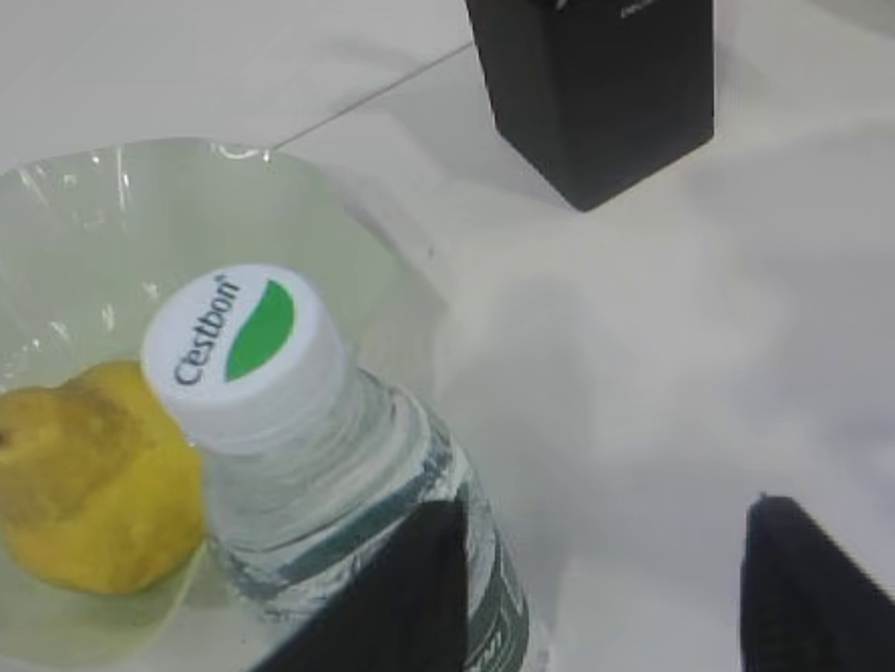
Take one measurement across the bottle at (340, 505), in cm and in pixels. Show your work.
Physical span ≈ 5.3 cm
Edges: (247, 594), (436, 416)
Span in the image = √((436 − 247)² + (594 − 416)²) = 260 px
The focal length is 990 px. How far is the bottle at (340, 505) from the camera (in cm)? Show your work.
Depth = focal length × physical span ÷ span in the image = 990 × 5.3 ÷ 260 = 20.2 cm
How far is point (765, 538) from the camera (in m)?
0.10
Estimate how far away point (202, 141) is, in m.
0.40
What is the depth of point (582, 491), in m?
0.34
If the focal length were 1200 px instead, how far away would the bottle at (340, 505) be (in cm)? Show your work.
Depth = focal length × physical span ÷ span in the image = 1200 × 5.3 ÷ 260 = 24.5 cm
